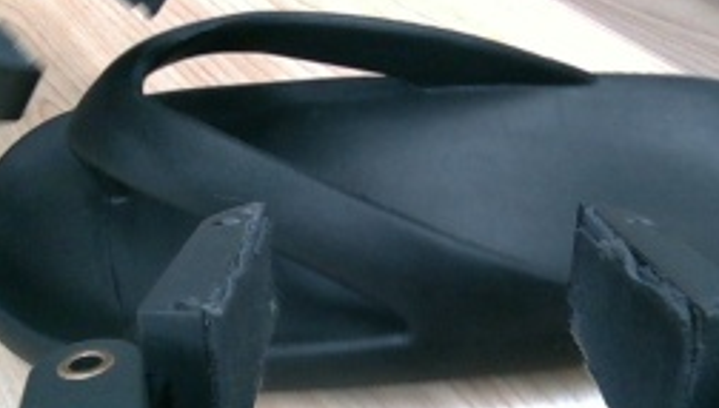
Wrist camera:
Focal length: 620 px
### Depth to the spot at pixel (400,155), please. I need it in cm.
19.8 centimetres

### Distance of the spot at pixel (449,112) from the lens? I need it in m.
0.203 metres

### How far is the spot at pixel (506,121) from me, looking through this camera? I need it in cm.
19.8 centimetres

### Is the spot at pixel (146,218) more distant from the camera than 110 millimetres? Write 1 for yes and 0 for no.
1

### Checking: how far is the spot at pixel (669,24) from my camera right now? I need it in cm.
24.1 centimetres

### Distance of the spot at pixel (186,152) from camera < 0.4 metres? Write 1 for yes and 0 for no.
1

